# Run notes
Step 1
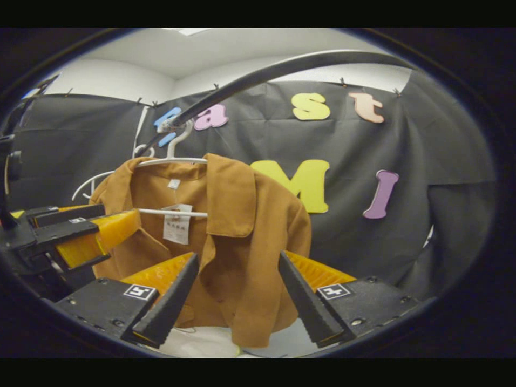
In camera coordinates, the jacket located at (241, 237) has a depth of 0.212 m.
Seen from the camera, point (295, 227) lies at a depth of 0.226 m.
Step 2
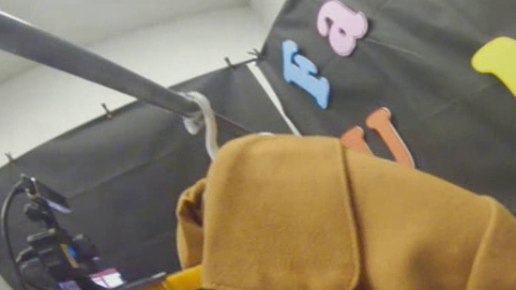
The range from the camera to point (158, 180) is 1.190 m.
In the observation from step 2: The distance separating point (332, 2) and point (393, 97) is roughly 0.373 m.
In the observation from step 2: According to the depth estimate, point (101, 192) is 1.109 m from the camera.
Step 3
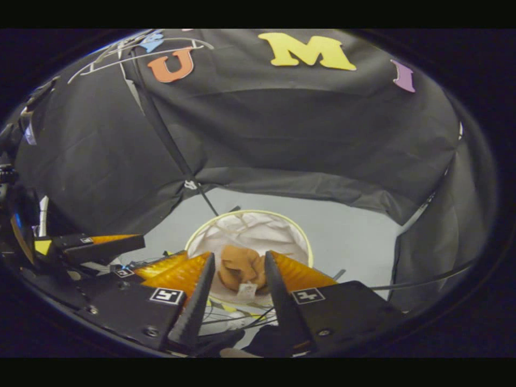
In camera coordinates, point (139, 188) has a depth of 1.005 m.
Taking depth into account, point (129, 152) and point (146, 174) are 0.245 m apart.
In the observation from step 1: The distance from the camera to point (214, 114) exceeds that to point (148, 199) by 0.542 m.
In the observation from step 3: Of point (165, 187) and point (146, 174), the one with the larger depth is point (165, 187).
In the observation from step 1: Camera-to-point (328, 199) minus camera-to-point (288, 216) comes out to 0.456 m.
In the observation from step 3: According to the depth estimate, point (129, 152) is 0.716 m from the camera.
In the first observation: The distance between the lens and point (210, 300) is 0.259 m.
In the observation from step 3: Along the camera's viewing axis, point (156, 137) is 0.696 m out.
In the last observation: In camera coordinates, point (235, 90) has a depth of 0.577 m.
